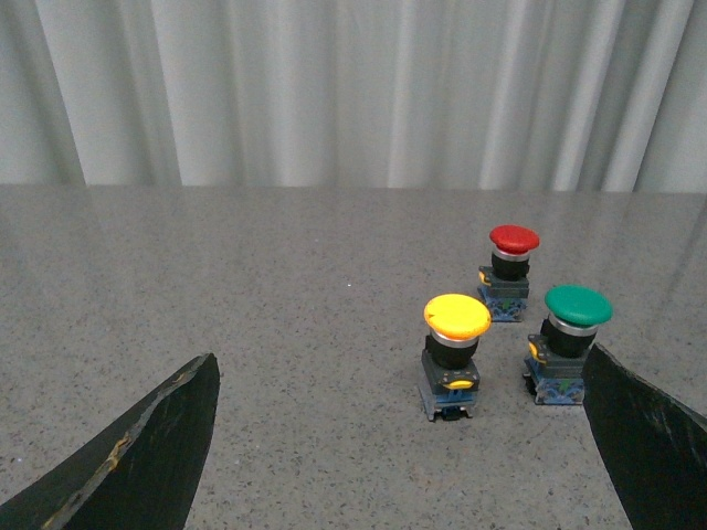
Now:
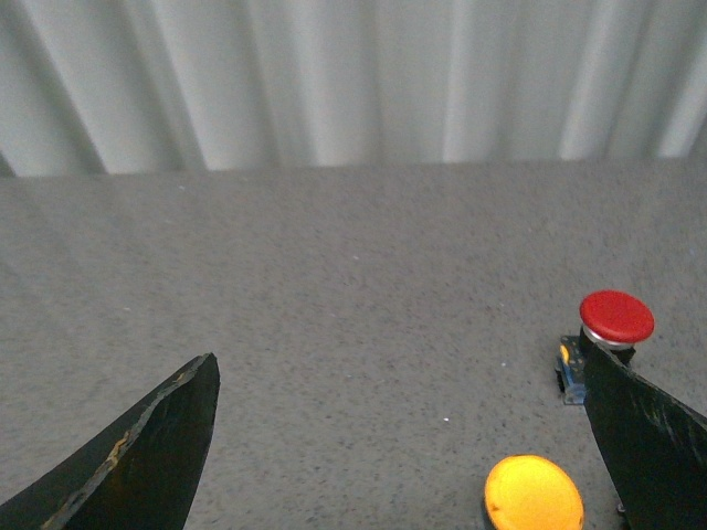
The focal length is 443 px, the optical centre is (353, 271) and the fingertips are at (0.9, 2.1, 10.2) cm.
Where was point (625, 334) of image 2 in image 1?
[522, 246]
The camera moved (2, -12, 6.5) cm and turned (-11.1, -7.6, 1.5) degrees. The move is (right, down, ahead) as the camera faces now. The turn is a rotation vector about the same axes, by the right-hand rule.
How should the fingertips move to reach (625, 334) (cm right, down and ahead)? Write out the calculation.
In image 1: (522, 246)
Lens distortion: small
Without the rotation = (522, 246) rotated by (11.1, 7.6, -1.5) degrees = (599, 147)
Shift in y = 147 - 334 = -187 px
Pixels from centre = 147 - 271 = -124 px
Depth = (focal length * move down - pixels from centre * move ahead) / shift = (443 * (-12) - (-124) * 6.5) / (-187) = (-5316 - (-806)) / (-187) = -4510 / (-187) = 24.1 cm
Right of the camera ≈ 15.0 cm
Down from the camera ≈ 3.4 cm
From the fingertips = (right, down, depth) - fingertips = (15.0, 3.4, 24.1) - (0.9, 2.1, 10.2) = (14.1, 1.3, 13.9) cm
Between the fingers? no
